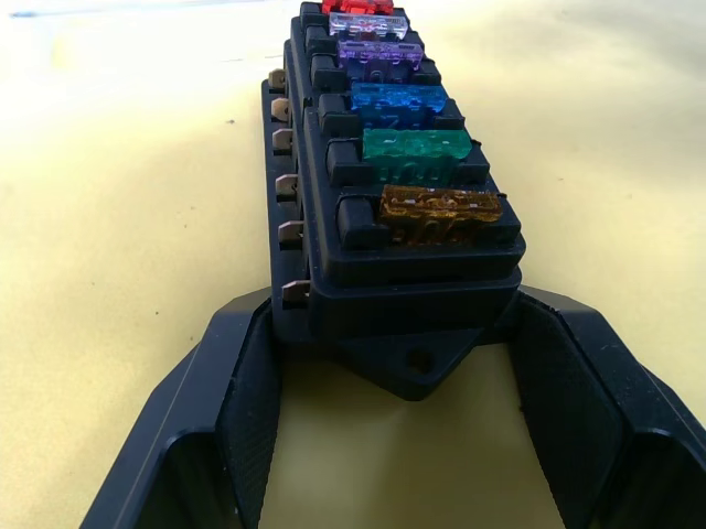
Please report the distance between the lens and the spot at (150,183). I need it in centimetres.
Approx. 12.5 centimetres.
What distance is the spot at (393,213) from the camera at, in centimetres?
Approx. 6.9 centimetres.
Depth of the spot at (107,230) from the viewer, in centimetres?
Approx. 11.4 centimetres.
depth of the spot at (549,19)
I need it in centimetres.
Approx. 22.5 centimetres.
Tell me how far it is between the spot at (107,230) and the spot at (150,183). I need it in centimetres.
Approx. 2.0 centimetres.
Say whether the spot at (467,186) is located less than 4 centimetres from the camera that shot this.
No.
